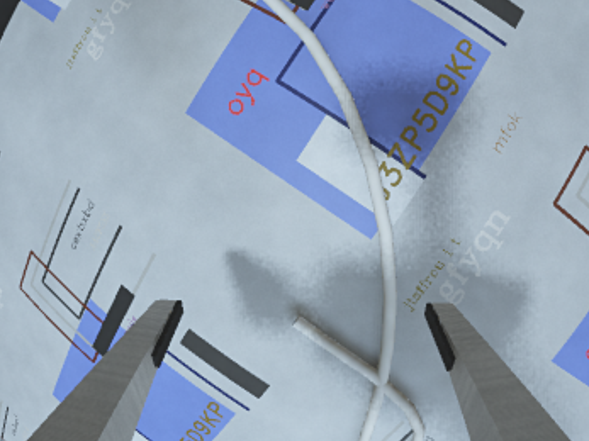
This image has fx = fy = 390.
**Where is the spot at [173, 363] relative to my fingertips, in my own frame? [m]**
0.068m left, 0.072m down and 0.042m forward

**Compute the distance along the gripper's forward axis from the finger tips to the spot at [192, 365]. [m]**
0.041m

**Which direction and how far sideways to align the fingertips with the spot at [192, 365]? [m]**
0.057m left

